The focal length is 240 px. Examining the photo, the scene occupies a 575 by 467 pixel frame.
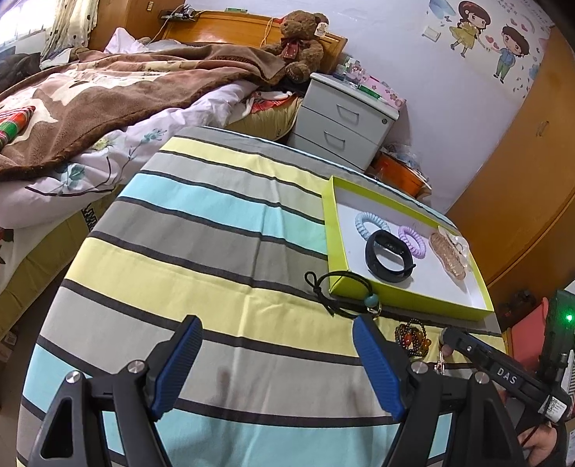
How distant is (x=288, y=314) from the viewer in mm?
178

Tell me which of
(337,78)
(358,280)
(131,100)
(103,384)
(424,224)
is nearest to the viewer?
(103,384)

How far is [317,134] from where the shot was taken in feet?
3.301

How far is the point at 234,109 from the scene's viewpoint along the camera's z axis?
2.330 ft

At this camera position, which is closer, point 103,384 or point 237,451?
point 103,384

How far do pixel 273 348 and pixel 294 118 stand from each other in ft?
3.381

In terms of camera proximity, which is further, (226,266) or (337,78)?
(337,78)

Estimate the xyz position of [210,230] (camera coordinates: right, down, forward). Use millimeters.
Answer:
(-69, -3, 208)

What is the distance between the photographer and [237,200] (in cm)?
24.8

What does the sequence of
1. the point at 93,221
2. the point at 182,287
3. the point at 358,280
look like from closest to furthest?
the point at 182,287 < the point at 358,280 < the point at 93,221

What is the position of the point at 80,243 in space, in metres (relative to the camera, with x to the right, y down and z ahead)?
(-0.438, 0.009, 0.369)

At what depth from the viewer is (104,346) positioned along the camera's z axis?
0.360 feet

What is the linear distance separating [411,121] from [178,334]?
4.916ft

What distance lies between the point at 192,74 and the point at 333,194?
0.799 meters

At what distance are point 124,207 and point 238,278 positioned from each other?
0.434ft

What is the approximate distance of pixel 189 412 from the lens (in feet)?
0.348

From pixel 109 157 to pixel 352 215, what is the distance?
41.5 cm

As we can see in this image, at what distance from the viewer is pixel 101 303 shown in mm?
128

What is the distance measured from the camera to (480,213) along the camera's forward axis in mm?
884

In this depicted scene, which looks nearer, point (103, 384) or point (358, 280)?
point (103, 384)

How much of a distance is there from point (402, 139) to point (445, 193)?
0.436 m

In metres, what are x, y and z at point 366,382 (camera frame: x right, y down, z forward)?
(0.065, 0.117, 0.157)

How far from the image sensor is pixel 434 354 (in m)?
0.197
